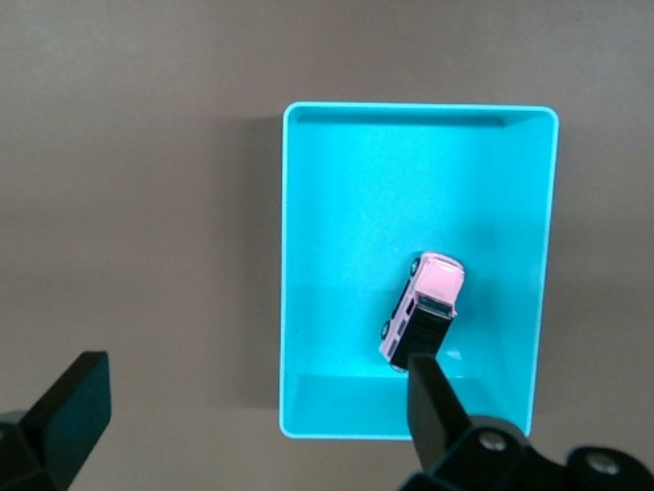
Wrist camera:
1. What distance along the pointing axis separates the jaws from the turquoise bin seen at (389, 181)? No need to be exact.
It's 39 cm.
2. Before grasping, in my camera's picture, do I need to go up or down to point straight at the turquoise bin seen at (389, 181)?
Head up to aim at the turquoise bin seen at (389, 181).
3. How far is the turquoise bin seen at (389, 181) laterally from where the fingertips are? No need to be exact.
Just about 12 cm to the right.
